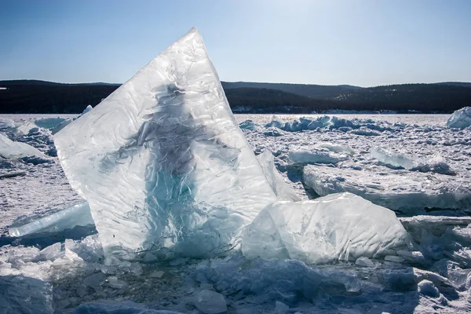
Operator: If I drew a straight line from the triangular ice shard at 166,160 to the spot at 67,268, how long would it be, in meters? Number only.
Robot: 1.30
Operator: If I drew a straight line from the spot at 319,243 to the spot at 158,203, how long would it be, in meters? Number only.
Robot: 1.52
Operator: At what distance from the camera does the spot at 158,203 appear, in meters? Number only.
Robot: 4.34
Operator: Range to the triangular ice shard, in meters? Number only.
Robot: 4.37
